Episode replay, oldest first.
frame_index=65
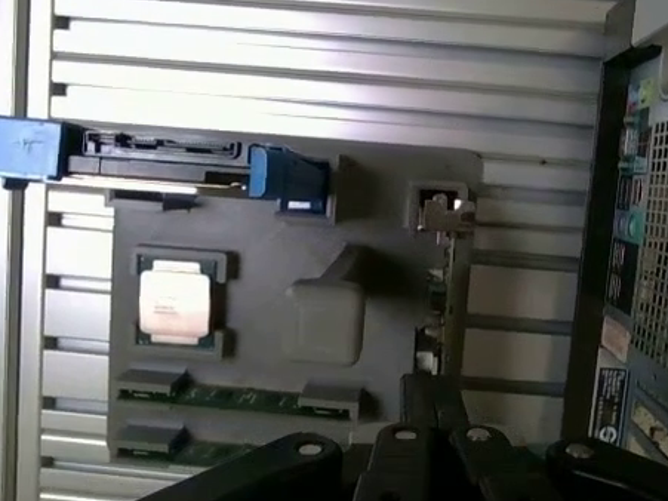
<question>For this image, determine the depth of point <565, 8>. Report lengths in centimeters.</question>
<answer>32.6</answer>
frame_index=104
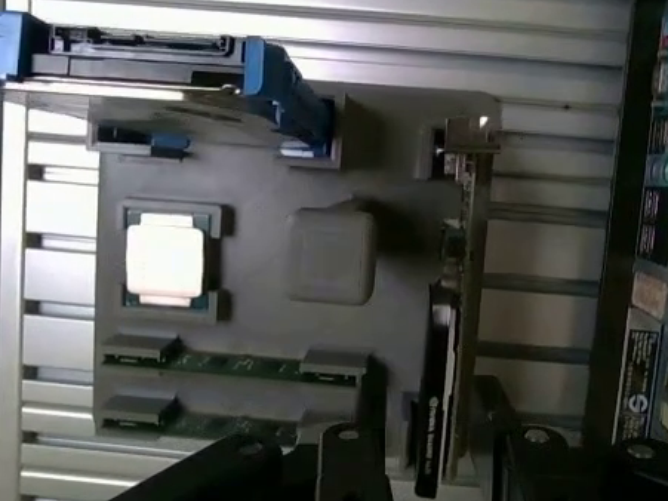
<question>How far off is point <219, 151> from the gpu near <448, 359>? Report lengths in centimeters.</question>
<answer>17.0</answer>
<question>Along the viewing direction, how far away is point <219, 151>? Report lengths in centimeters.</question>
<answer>32.7</answer>
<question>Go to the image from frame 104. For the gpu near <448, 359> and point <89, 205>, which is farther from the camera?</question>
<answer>point <89, 205></answer>
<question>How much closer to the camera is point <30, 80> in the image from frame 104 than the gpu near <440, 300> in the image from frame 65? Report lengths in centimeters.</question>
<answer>9.8</answer>
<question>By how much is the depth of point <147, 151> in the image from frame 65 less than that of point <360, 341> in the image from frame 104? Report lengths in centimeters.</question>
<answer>12.4</answer>
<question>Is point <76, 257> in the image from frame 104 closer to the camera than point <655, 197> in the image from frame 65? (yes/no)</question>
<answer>no</answer>
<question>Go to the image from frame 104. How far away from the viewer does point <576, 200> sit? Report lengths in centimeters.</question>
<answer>31.2</answer>
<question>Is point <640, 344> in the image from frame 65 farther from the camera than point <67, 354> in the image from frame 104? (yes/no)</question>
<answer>no</answer>
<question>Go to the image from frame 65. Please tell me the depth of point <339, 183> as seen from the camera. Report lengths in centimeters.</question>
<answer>31.6</answer>
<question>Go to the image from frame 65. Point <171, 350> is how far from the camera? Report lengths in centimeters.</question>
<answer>35.8</answer>
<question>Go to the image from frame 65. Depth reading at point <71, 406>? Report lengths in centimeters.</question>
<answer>39.6</answer>
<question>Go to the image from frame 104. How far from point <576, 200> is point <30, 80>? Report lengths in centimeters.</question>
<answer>26.2</answer>
